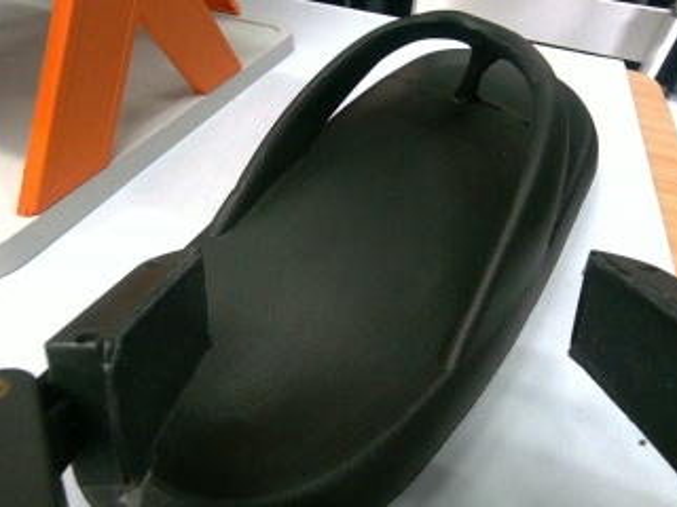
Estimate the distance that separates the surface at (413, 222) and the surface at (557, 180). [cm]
4.8 centimeters
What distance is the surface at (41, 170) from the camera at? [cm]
15.6 centimeters
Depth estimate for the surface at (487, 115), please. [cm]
22.8 centimeters
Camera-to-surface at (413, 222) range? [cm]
16.3 centimeters
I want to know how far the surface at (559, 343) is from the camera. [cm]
15.2 centimeters
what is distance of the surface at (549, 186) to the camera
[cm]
13.8 centimeters
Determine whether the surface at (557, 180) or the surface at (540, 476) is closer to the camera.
The surface at (540, 476)
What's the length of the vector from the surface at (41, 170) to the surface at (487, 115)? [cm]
19.4 centimeters
